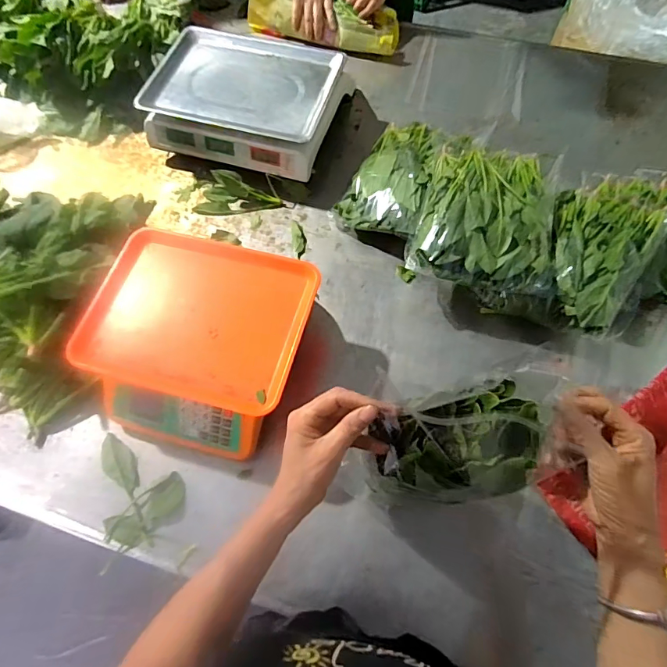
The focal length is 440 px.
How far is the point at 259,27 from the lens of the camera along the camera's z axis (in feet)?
3.434

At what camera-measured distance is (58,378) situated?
24.86 inches

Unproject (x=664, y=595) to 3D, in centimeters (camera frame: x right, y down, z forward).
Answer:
(25.9, 20.5, 34.1)

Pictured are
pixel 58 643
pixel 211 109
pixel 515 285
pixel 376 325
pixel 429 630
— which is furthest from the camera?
pixel 58 643

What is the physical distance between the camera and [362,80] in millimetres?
970

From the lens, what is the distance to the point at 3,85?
1.016 meters

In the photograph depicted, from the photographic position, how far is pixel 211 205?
81.8 cm

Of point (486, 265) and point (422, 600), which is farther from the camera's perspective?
point (486, 265)

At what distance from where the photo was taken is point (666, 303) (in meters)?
0.657

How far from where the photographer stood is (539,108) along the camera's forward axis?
35.75 inches

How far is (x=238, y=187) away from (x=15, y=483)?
0.594m

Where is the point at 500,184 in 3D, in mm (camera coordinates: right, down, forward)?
(258, -230, 675)

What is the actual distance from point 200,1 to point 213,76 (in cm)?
41.2

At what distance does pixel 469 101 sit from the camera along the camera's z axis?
3.028 feet

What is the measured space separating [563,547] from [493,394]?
0.305 m

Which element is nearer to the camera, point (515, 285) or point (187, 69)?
point (515, 285)

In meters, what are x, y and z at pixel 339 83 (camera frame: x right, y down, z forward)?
(0.011, -0.477, 0.834)

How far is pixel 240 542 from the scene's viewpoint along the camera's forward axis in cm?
38.0

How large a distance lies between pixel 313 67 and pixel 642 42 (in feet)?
3.634

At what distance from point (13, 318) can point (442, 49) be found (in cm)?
102.0

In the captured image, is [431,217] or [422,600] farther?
[431,217]

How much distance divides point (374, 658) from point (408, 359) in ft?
1.372

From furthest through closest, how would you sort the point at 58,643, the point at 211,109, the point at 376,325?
1. the point at 58,643
2. the point at 211,109
3. the point at 376,325
